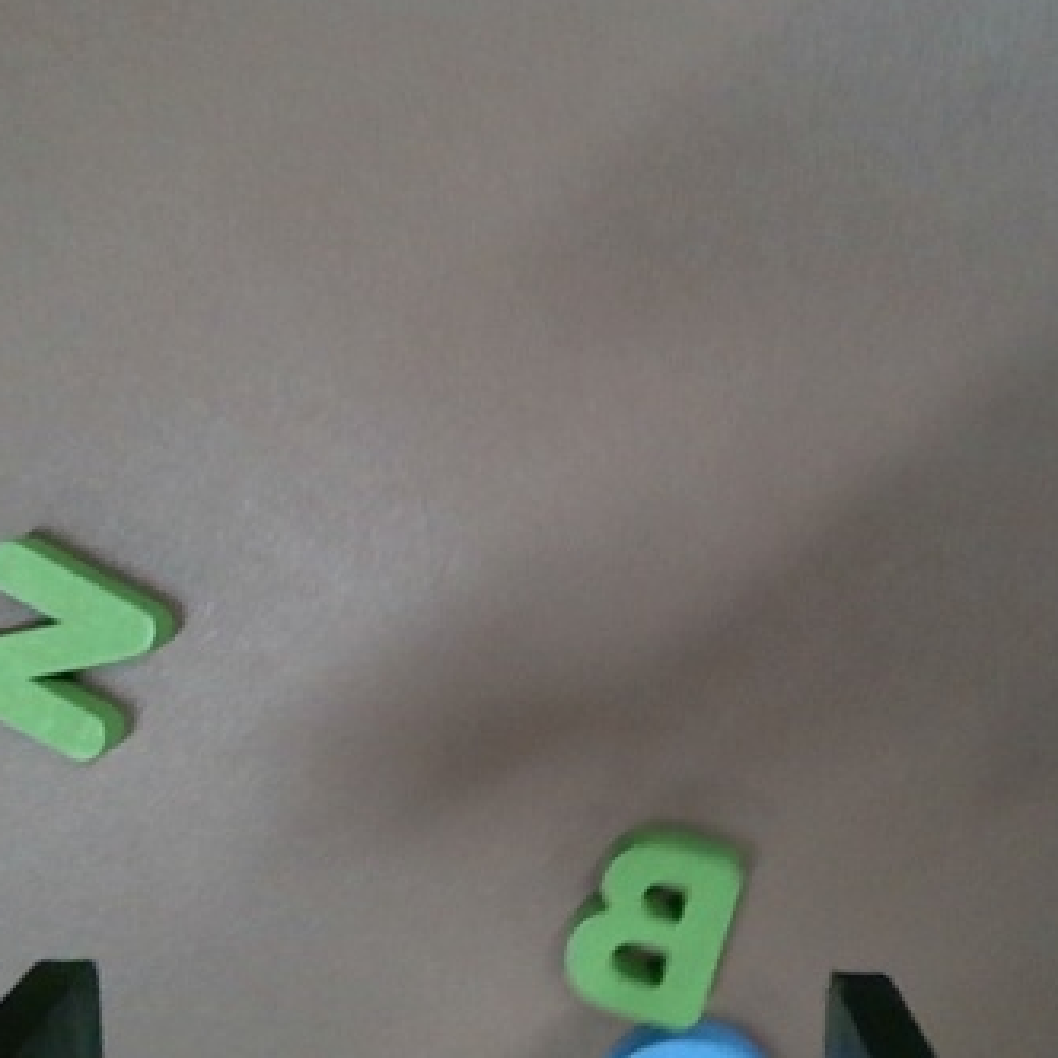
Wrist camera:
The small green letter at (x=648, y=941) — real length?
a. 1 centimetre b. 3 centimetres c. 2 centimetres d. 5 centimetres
b

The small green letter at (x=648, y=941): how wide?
2 centimetres.

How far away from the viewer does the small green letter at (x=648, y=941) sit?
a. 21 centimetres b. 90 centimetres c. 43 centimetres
a

